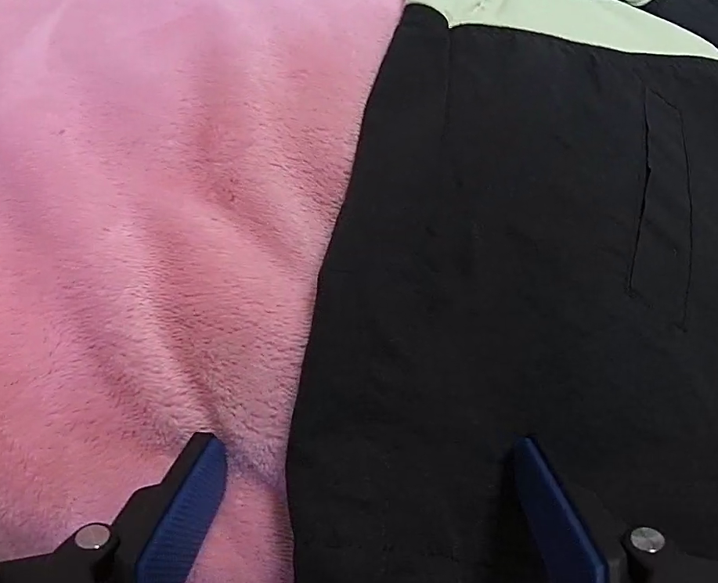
Report the depth value at point column 249, row 124. (in inches) Tell me briefly. Maybe 5.4 in.
Find the depth of point column 313, row 531. (in inches) Answer in a sentence. It's roughly 3.6 in from the lens.
Farther one, point column 588, row 471 or point column 523, row 249? Answer in a sentence. The more distant is point column 523, row 249.
